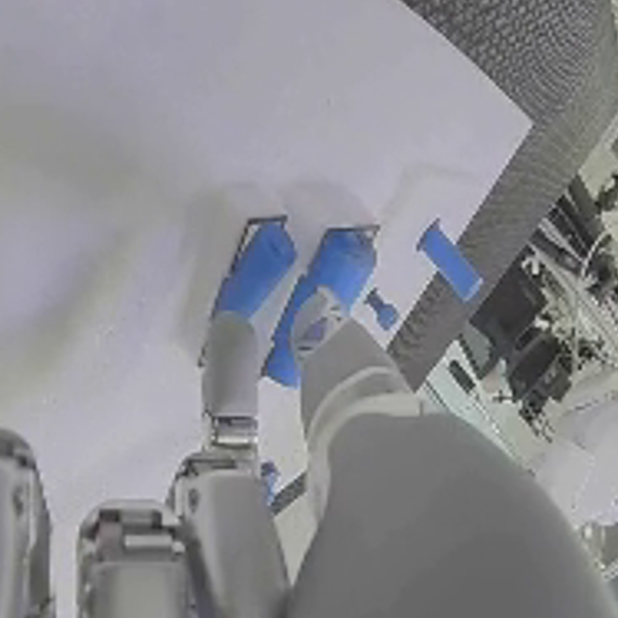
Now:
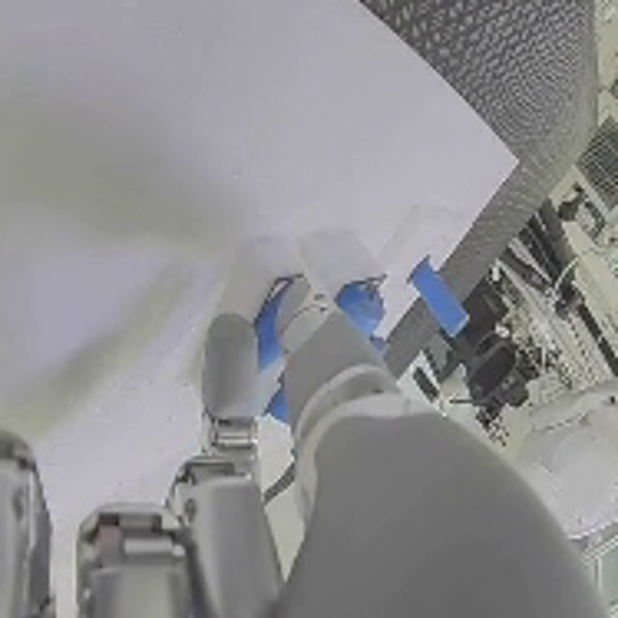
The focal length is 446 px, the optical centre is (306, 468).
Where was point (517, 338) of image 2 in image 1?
[557, 330]
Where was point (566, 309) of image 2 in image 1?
[602, 290]
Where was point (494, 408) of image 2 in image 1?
[536, 402]
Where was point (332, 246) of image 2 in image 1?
[320, 197]
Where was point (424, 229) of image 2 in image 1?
[427, 188]
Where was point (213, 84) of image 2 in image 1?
[161, 27]
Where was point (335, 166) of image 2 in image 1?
[312, 113]
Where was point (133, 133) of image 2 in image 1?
[87, 77]
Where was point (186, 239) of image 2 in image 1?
[156, 183]
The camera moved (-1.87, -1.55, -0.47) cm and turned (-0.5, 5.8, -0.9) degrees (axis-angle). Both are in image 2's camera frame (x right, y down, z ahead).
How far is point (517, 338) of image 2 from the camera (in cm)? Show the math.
Same point in image 1: (557, 330)
Lens distortion: too large to triangulate
Depth: about 178.1 cm
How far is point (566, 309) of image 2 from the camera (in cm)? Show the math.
Same point in image 1: (602, 290)
Lens distortion: too large to triangulate
Depth: about 72.6 cm
